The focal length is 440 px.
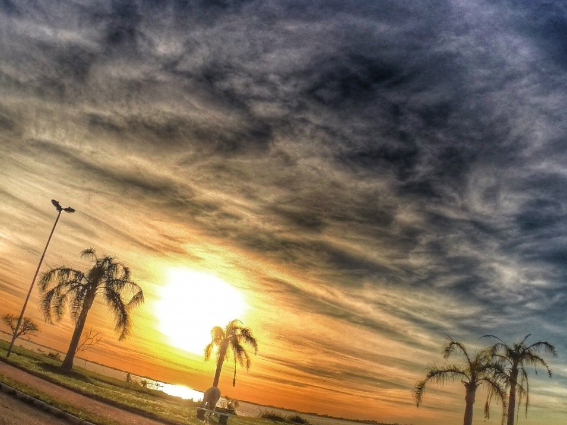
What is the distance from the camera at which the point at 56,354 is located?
147 ft

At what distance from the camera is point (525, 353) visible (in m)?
25.8

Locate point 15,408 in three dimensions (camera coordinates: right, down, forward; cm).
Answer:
(-654, 492, 1195)

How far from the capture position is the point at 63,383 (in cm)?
2059

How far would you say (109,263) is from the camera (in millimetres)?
37411

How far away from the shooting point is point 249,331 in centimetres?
3658

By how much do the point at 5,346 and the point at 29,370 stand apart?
52.7ft

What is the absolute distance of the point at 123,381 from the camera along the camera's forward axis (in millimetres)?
38478

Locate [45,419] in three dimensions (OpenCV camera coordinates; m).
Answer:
(-5.74, 5.16, 11.76)

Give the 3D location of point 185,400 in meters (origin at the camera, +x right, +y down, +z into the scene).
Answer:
(-6.50, 13.40, 32.38)

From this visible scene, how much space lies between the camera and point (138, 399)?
23765mm

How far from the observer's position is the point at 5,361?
2287 centimetres

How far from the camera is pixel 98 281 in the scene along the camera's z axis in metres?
37.4
